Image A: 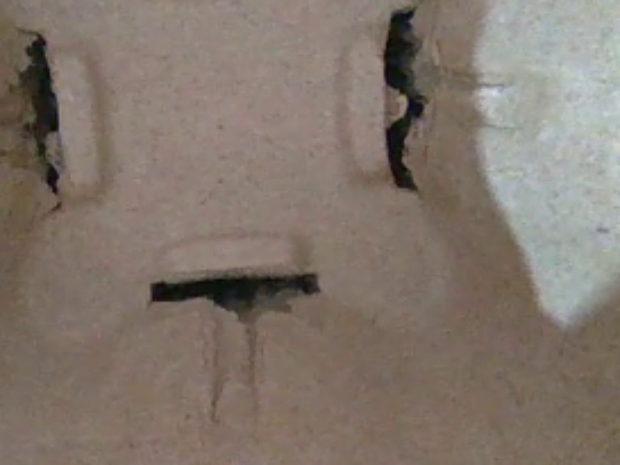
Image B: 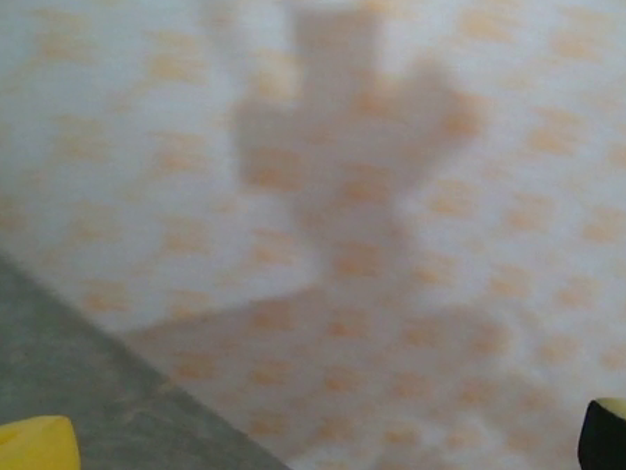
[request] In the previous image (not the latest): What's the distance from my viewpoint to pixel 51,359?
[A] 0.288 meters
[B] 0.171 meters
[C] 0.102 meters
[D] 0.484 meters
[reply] [C] 0.102 meters
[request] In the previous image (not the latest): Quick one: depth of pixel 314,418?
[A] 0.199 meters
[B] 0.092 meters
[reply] [B] 0.092 meters
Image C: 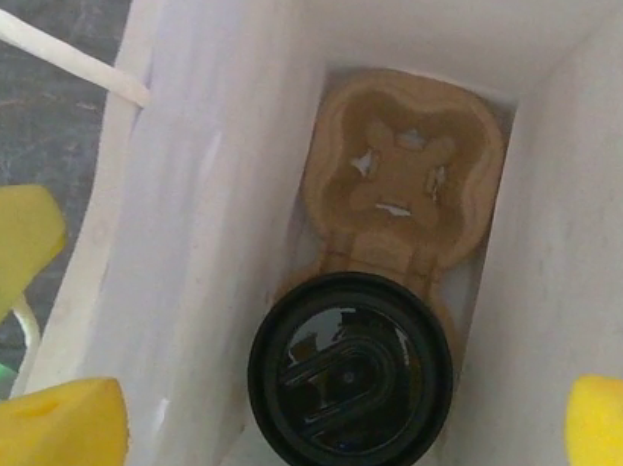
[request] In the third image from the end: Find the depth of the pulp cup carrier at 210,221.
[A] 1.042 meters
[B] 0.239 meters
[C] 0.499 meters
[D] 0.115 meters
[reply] [D] 0.115 meters
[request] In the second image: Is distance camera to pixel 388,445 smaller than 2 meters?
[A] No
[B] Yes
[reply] [B] Yes
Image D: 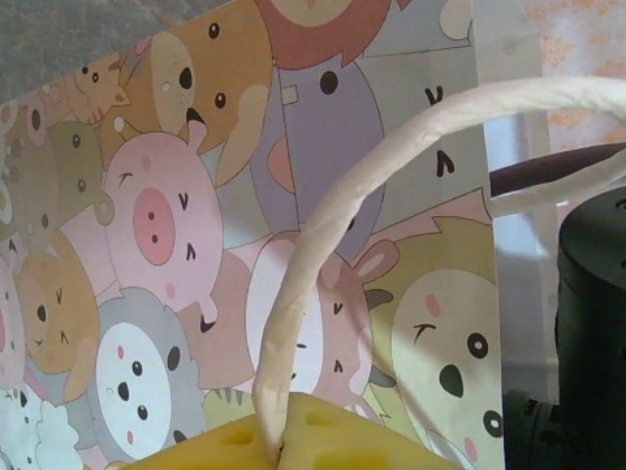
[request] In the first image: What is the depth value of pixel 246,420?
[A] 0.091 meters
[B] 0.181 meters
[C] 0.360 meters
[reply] [A] 0.091 meters
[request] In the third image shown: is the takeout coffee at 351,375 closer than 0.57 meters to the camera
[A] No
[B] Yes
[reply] [B] Yes
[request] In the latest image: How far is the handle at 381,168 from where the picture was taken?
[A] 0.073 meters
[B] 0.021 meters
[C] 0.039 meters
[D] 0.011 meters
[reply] [A] 0.073 meters
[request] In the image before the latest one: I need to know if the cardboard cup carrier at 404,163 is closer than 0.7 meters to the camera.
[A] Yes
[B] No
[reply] [A] Yes
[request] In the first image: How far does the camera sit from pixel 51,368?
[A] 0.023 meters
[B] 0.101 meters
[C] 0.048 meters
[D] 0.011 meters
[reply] [B] 0.101 meters
